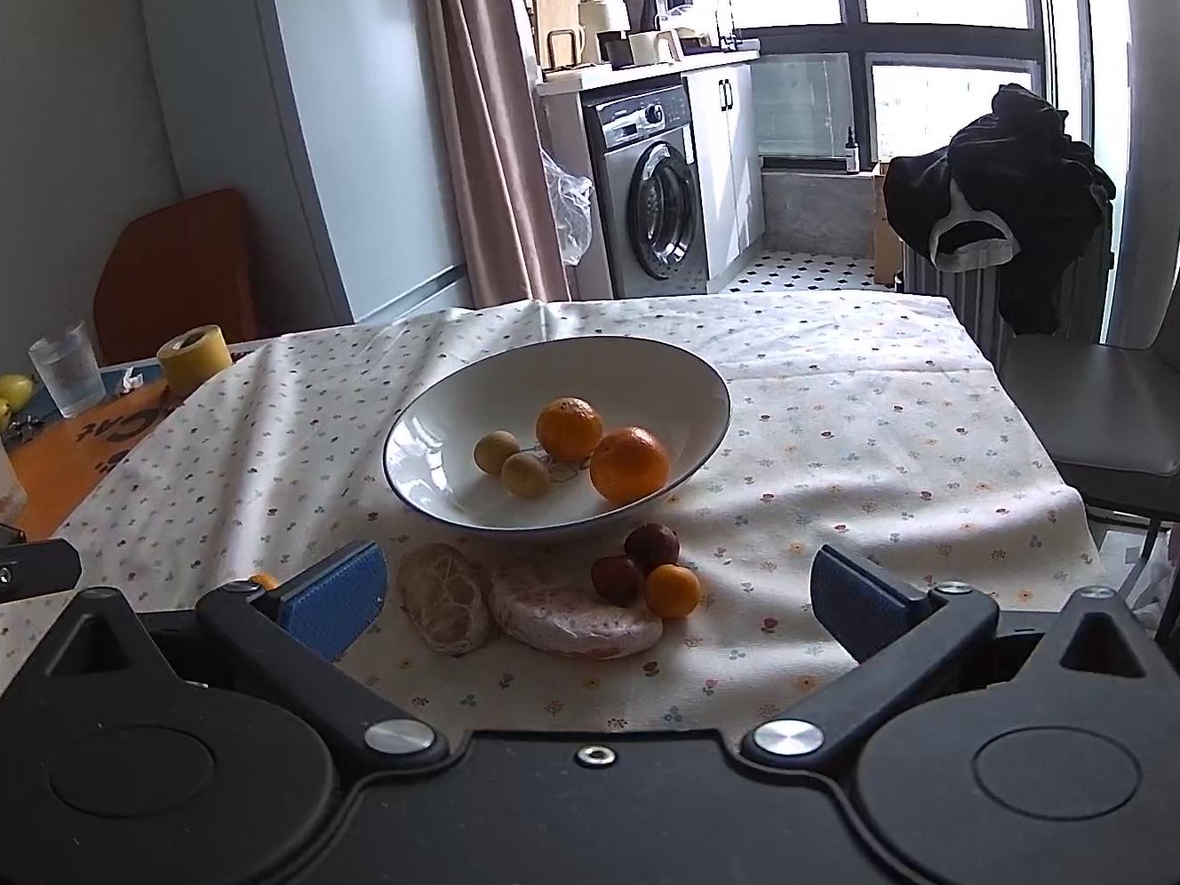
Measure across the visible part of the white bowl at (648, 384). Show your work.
Physical size: about 20.0 cm
Opposite edges: (388, 480), (729, 395)
Size in the image = sqrt((729 - 388)^2 + (480 - 395)^2) = 351 px
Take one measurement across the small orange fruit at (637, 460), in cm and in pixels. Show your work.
Physical size: about 4.2 cm
Opposite edges: (591, 480), (663, 449)
Size in the image = sqrt((663 - 591)^2 + (480 - 449)^2) = 78 px
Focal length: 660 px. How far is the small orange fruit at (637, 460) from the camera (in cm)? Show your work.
Depth = focal length * physical size / size in the image = 660 * 4.2 / 78 = 35.5 cm
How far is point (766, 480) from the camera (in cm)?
36.3
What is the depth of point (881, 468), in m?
0.35
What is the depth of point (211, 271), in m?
1.10
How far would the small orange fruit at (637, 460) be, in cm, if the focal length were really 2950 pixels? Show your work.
Depth = focal length * physical size / size in the image = 2950 * 4.2 / 78 = 158.8 cm
